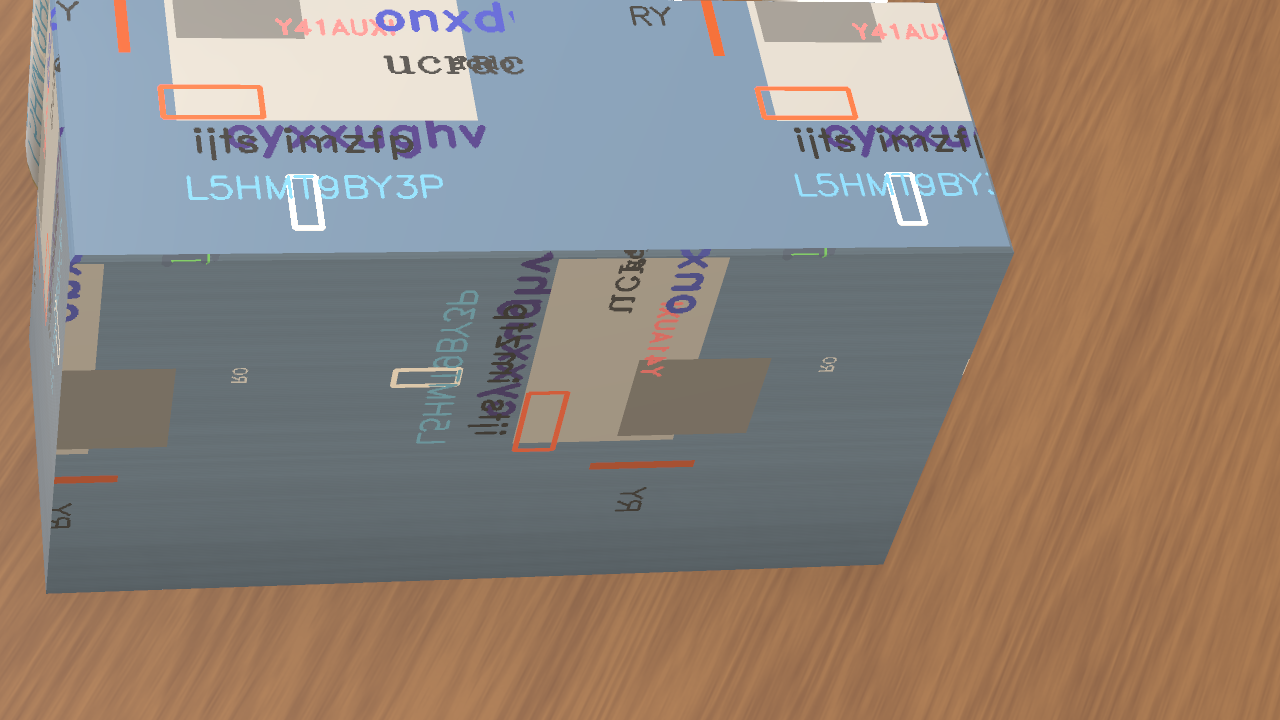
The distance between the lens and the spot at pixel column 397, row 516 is 0.589 meters.
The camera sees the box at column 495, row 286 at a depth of 0.541 meters.
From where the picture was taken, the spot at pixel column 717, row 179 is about 0.554 meters away.
